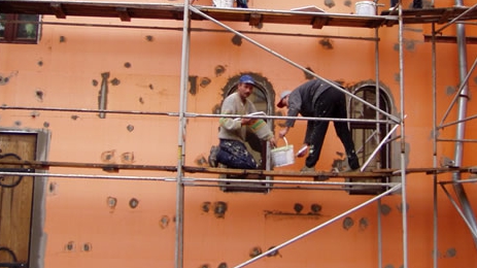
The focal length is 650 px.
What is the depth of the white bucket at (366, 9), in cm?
870.3
